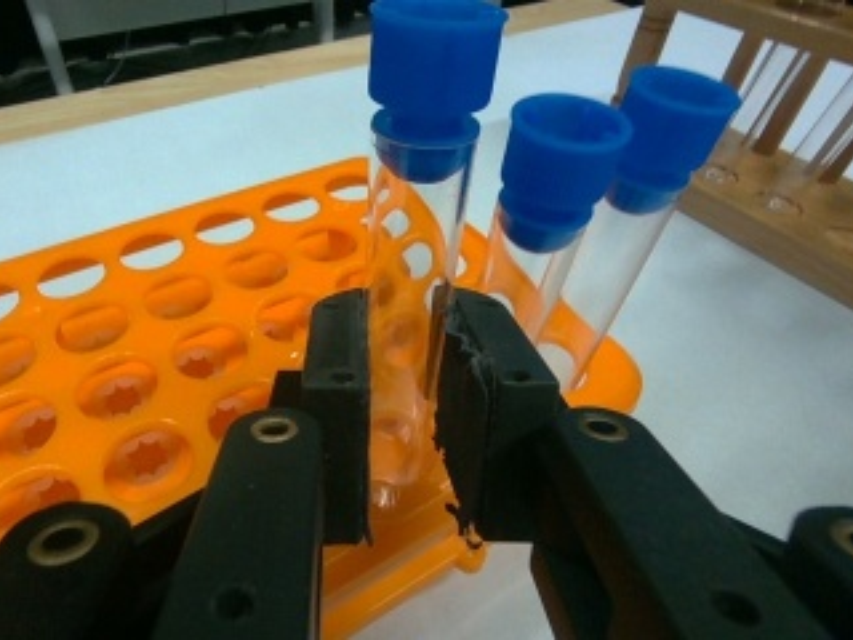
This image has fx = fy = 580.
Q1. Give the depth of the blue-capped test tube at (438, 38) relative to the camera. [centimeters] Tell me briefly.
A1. In camera coordinates, the blue-capped test tube at (438, 38) has a depth of 5.6 centimeters.

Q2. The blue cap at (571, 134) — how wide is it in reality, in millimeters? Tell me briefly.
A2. To grasp the blue cap at (571, 134), the gripper must open about 15 millimeters.

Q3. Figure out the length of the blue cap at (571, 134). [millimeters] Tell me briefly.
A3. Tip to tip, the blue cap at (571, 134) measures about 22 millimeters.

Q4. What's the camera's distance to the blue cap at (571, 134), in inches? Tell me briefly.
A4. The blue cap at (571, 134) is at a depth of 3.1 inches.

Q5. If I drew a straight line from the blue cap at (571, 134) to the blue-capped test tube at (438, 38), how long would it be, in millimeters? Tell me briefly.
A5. From the blue cap at (571, 134) to the blue-capped test tube at (438, 38) it is 32 millimeters.

